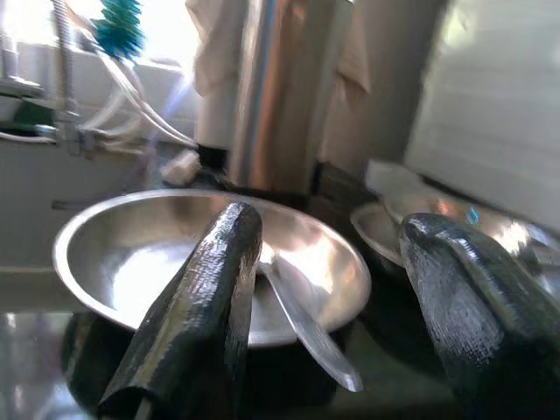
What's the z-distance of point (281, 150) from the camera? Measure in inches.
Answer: 16.8 in.
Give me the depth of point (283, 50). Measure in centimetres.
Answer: 38.7 cm.
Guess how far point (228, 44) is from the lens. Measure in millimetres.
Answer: 465 mm.
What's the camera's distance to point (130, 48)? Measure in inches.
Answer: 16.8 in.
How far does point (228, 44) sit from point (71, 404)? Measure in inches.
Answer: 17.4 in.
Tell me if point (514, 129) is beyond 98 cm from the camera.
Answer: No.
